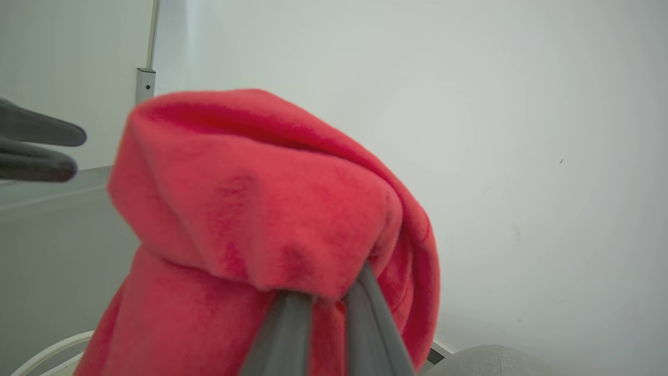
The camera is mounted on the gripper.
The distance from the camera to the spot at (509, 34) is 0.458 metres.
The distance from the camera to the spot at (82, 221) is 0.694 metres.
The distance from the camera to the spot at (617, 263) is 0.469 metres.
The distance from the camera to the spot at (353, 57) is 0.596 metres.
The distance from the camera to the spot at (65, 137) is 0.115 metres.
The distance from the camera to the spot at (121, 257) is 0.644 metres.
